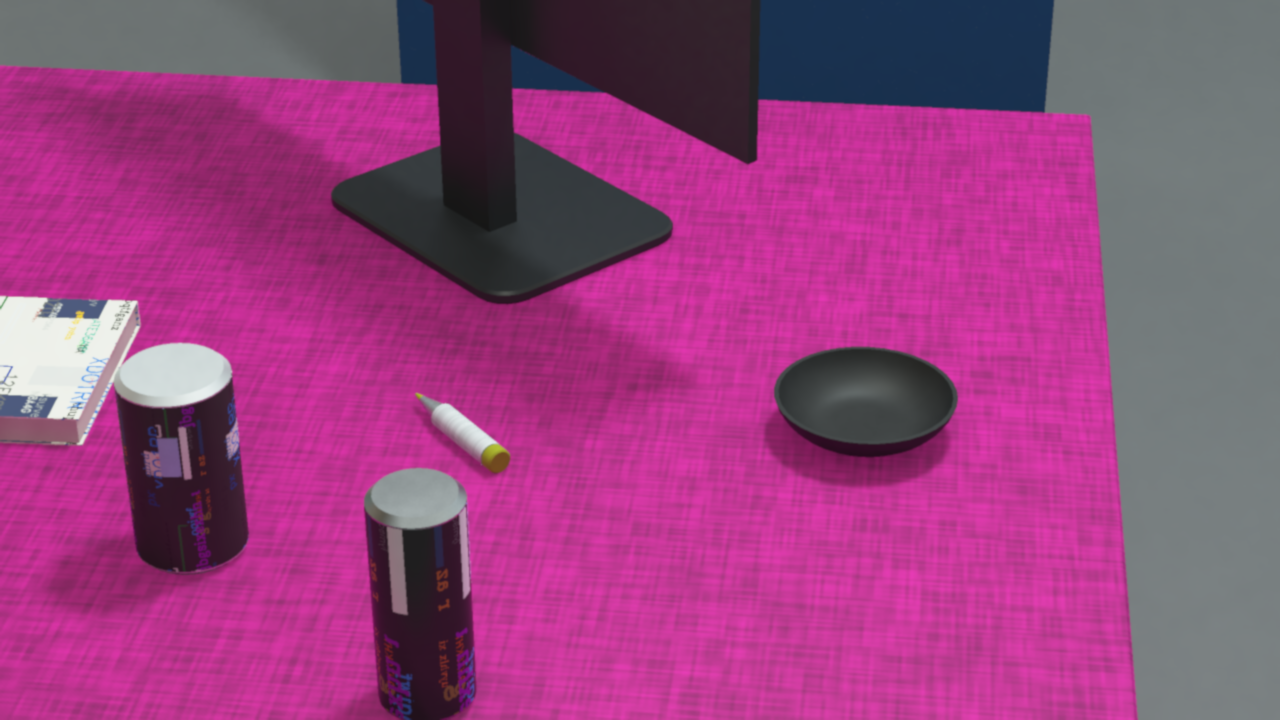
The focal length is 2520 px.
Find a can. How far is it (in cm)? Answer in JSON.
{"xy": [421, 594], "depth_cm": 129.7}
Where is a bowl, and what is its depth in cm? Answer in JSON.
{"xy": [865, 400], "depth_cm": 161.3}
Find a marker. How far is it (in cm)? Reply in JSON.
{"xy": [466, 435], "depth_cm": 156.2}
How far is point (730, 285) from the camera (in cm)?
175.0
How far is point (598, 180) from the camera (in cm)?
186.6
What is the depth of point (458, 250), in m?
1.77
